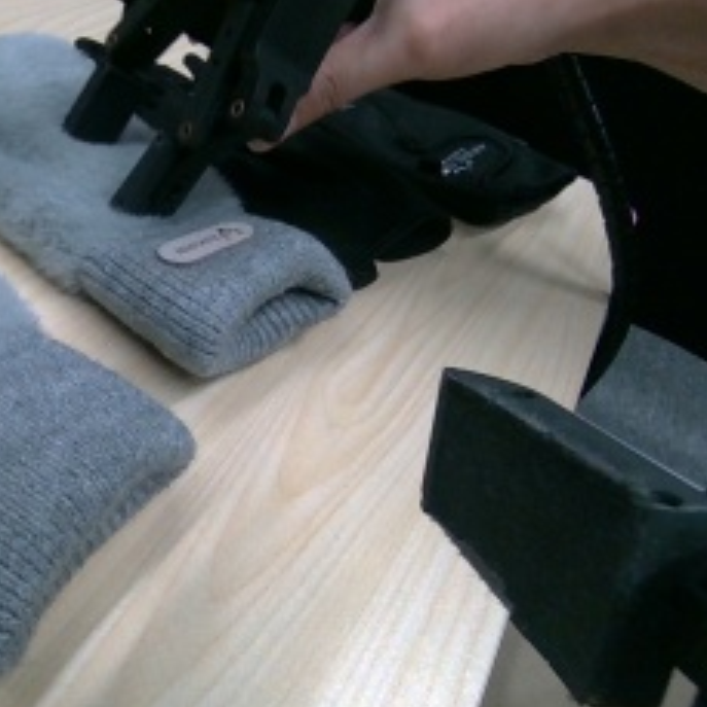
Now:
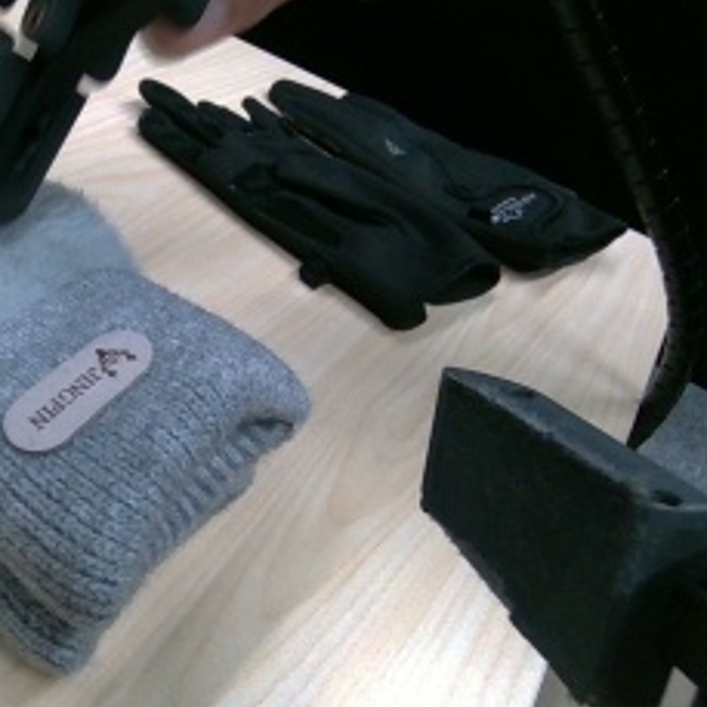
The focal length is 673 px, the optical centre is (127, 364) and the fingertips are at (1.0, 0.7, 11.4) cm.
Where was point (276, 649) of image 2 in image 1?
[224, 633]
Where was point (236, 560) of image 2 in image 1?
[181, 540]
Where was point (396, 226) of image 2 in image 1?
[344, 182]
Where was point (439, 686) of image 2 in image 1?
[395, 659]
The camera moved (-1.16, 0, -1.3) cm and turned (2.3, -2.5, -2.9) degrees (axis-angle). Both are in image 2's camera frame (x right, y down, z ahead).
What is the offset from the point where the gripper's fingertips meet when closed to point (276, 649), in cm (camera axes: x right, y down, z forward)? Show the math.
In image 1: (224, 633)
Lens distortion: small
Without the rotation = (224, 633) rotated by (-2.3, 2.5, 2.9) degrees = (241, 672)
Parallax in x = 241 − 276 = -35 px
Pixels from centre = 241 − 127 = 114 px
Depth = (focal length × move right − pixels from centre × move ahead) ÷ parallax = (673 × (-1.16) − 114 × (-1.3)) ÷ (-35) = (-780.68 − (-148.2)) ÷ (-35) = -632.48 ÷ (-35) = 18.1 cm
Right of the camera = (x − centre x) × depth ÷ focal length = (276 − 127) × 18.1 ÷ 673 = 4.0 cm
Down from the camera = (y − centre y) × depth ÷ focal length = (649 − 364) × 18.1 ÷ 673 = 7.7 cm
From the fingertips = (right, down, depth) − fingertips = (4.0, 7.7, 18.1) − (1.0, 0.7, 11.4) = (3.0, 7.0, 6.7) cm
Would closing now pinch that exact spot? no
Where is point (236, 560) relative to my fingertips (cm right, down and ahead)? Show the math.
In image 1: (181, 540)
Lens distortion: small
Without the rotation = (181, 540) rotated by (-2.3, 2.5, 2.9) degrees = (202, 573)
Parallax in x = 202 − 236 = -34 px
Pixels from centre = 202 − 127 = 75 px
Depth = (focal length × move right − pixels from centre × move ahead) ÷ parallax = (673 × (-1.16) − 75 × (-1.3)) ÷ (-34) = (-780.68 − (-97.5)) ÷ (-34) = -683.18 ÷ (-34) = 20.1 cm
Right of the camera = (x − centre x) × depth ÷ focal length = (236 − 127) × 20.1 ÷ 673 = 3.3 cm
Down from the camera = (y − centre y) × depth ÷ focal length = (560 − 364) × 20.1 ÷ 673 = 5.9 cm
From the fingertips = (right, down, depth) − fingertips = (3.3, 5.9, 20.1) − (1.0, 0.7, 11.4) = (2.3, 5.2, 8.7) cm
Would closing now pinch that exact spot? no
